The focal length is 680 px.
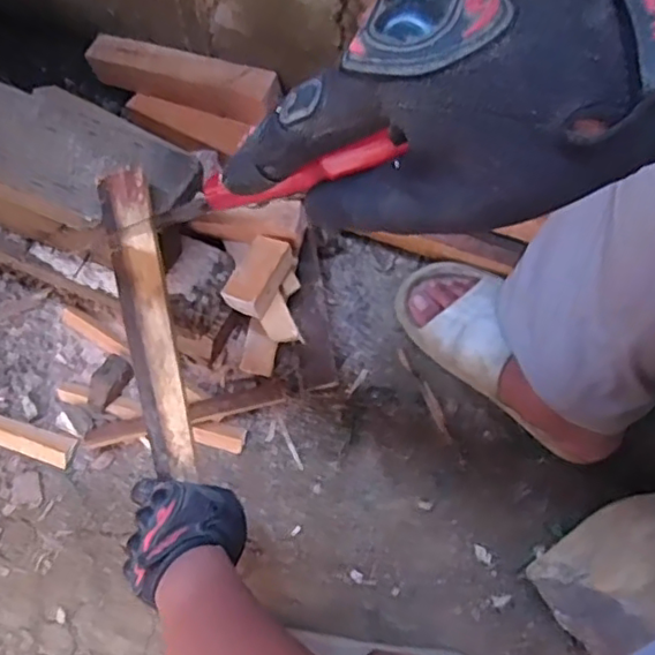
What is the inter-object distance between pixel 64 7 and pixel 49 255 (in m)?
0.306

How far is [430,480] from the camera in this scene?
784 millimetres

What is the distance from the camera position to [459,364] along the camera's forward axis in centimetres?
76.6

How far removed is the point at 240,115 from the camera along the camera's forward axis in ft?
2.608

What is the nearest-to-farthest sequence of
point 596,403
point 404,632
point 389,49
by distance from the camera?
point 389,49
point 596,403
point 404,632

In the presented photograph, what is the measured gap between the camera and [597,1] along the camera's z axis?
223 millimetres

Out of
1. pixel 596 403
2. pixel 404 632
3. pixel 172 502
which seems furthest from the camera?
pixel 404 632

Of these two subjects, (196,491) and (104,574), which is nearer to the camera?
(196,491)

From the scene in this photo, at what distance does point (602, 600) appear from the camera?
0.626 m

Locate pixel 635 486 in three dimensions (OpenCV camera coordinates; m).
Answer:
(0.347, 0.178, 0.770)

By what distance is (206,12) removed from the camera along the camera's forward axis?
71.2 centimetres

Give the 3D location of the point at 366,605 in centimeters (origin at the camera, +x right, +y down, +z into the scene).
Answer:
(4.3, 30.7, 75.5)

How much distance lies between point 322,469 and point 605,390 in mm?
328

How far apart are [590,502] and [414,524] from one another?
7.89 inches

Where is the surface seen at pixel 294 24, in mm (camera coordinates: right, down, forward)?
(-32, -297, 671)

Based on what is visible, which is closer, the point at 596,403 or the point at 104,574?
the point at 596,403

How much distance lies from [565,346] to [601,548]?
192 millimetres

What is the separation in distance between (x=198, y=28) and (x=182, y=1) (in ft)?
0.125

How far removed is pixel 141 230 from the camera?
591mm

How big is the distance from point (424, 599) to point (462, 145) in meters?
0.645

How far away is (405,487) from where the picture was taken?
2.572ft

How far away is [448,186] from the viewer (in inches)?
9.58
